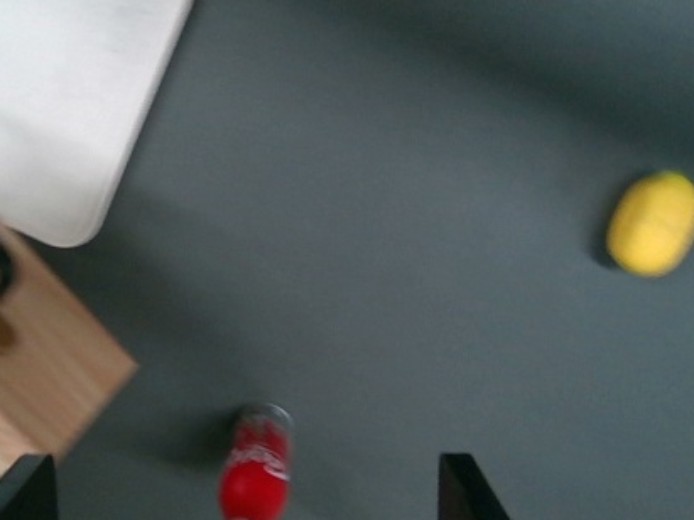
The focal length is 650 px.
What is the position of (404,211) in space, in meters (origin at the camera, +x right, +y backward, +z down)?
(0.049, -0.573, -0.042)

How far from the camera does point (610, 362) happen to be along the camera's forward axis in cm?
61.2

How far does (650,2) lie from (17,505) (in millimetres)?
591

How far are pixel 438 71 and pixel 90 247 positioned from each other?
0.338 meters

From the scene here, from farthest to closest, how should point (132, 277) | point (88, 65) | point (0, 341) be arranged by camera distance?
1. point (132, 277)
2. point (88, 65)
3. point (0, 341)

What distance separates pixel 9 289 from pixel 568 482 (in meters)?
0.531

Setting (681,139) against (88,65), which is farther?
(681,139)

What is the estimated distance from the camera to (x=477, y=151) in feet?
1.858

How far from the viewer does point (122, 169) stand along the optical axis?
0.550 m

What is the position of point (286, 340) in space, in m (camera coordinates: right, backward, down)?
(-0.056, -0.590, 0.072)

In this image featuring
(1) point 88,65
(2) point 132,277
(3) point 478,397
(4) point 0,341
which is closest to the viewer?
(4) point 0,341

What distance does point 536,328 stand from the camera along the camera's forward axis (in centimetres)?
60.1

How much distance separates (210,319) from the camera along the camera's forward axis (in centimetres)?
58.2

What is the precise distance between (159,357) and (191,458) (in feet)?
0.341

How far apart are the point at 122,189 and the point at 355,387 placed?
275 millimetres

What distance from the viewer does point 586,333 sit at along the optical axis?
0.605 meters

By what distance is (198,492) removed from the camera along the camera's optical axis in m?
0.615

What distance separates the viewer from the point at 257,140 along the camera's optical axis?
553 mm

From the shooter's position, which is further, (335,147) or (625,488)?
(625,488)

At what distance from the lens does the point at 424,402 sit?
609mm

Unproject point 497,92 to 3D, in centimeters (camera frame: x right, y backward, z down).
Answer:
(12.5, -55.7, -14.1)

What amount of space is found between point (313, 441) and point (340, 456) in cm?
2.9
